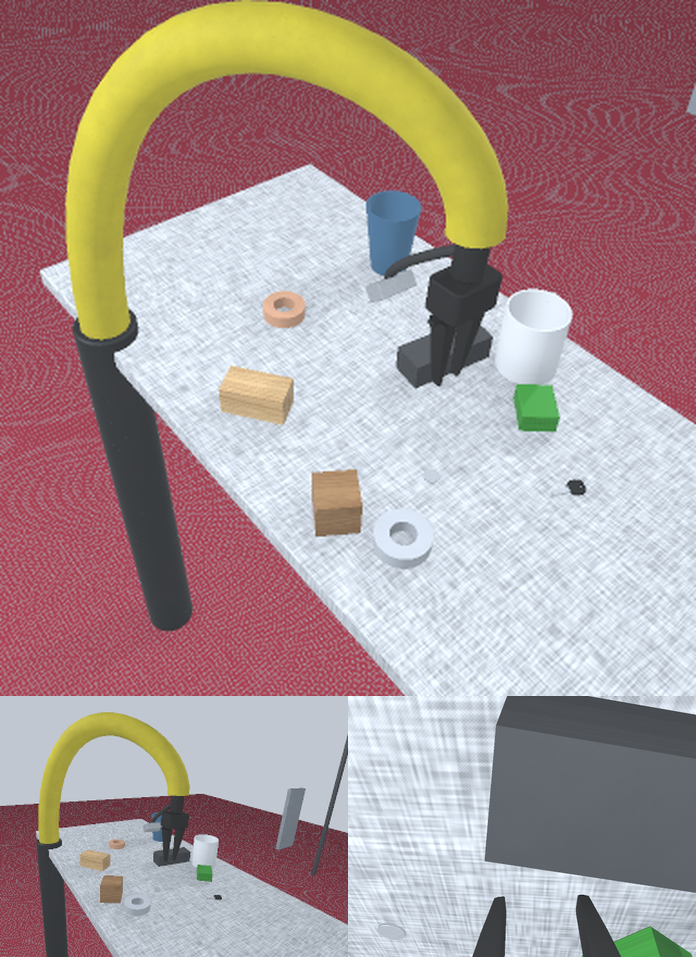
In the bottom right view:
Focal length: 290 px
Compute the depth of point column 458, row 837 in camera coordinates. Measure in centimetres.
around 14.8 cm

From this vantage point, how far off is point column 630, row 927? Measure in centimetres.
around 18.9 cm

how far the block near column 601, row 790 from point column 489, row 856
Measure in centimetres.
around 4.3 cm

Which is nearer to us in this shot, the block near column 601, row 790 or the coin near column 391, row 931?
the block

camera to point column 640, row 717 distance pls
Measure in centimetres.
around 8.9 cm

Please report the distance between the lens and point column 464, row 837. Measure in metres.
around 0.148 m

